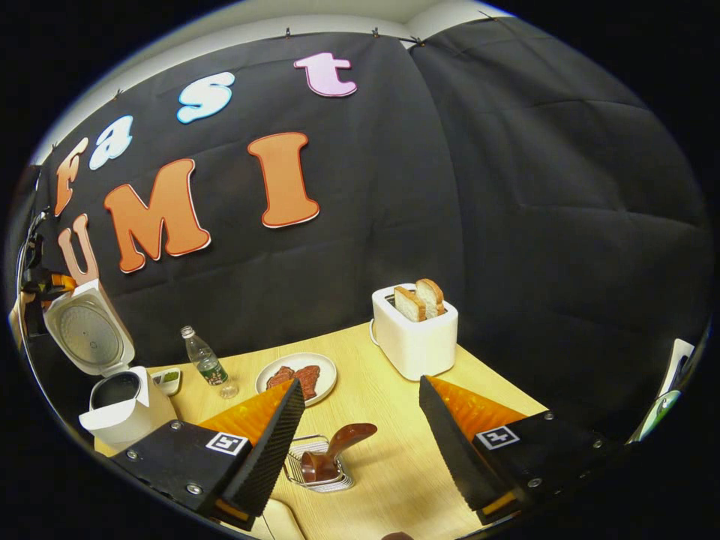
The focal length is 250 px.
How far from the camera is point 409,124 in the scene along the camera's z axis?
2.081 ft

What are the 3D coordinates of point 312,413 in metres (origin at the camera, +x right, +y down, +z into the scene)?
(-0.090, 0.312, 0.379)

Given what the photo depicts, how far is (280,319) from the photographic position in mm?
679

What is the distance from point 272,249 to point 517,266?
70.6 centimetres

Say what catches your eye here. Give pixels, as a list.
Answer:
- lid (89, 333)
- rice cooker (118, 408)
- wire chopstick holder (333, 487)
- table (391, 465)

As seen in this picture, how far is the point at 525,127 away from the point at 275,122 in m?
0.694

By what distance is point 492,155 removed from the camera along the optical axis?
1.839 ft

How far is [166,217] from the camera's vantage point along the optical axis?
19.16 inches

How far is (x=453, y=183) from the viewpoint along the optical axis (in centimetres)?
73.1

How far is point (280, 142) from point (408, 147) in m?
0.384

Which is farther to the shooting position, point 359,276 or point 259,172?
point 359,276

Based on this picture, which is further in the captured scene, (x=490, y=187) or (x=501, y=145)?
(x=490, y=187)

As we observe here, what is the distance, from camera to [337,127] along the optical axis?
581mm

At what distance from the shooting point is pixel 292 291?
26.30 inches

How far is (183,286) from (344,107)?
764mm

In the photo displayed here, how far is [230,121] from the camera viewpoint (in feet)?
1.557

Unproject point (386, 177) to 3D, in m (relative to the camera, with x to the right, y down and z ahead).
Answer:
(0.080, -0.312, 0.664)

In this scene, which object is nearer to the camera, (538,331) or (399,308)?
(399,308)
